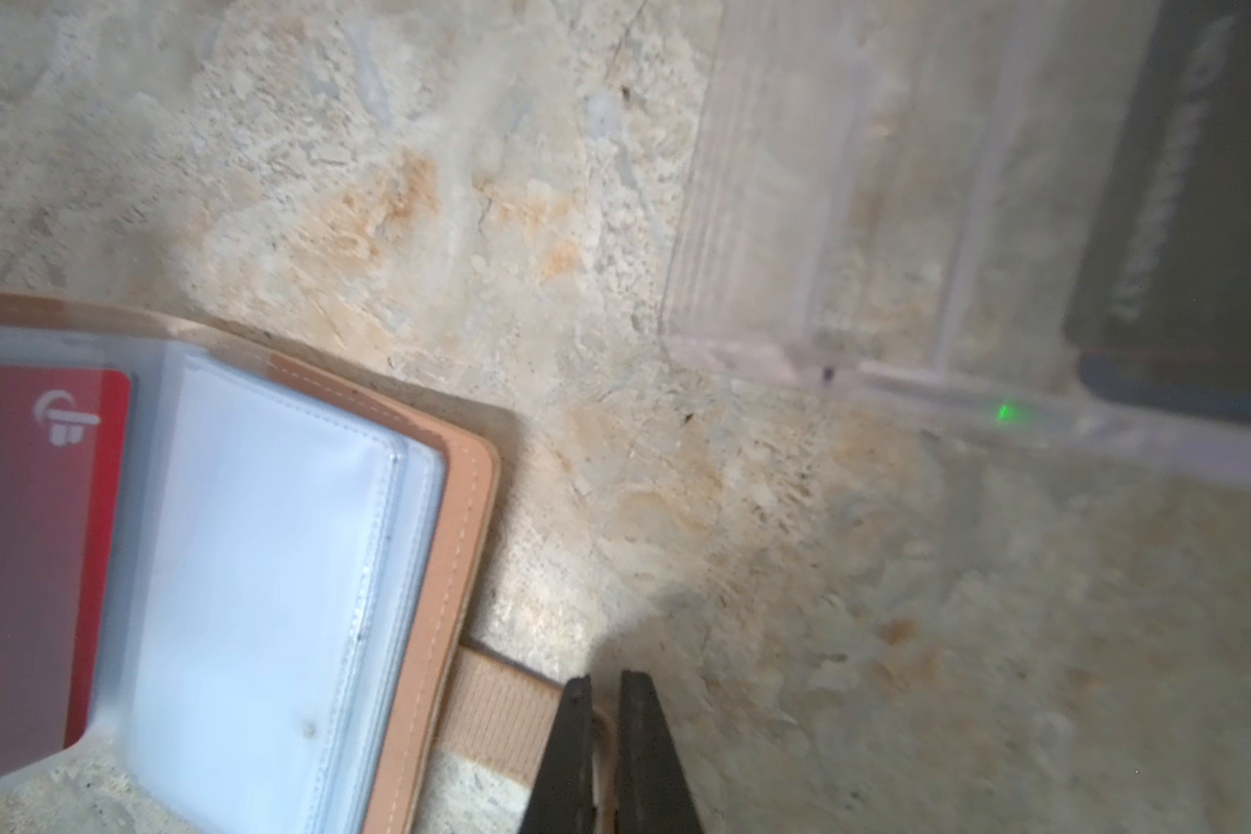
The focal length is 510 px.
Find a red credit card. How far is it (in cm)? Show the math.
Position in the image: (18, 433)
Endpoints: (20, 366), (20, 767)
Size in the image = 767 - 366 = 401 px
True size ≈ 8.6 cm
Distance from the camera = focal length · true size / size in the image = 510 · 8.6 / 401 = 10.9 cm
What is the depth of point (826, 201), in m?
0.083
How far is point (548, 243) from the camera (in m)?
0.095
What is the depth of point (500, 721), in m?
0.104
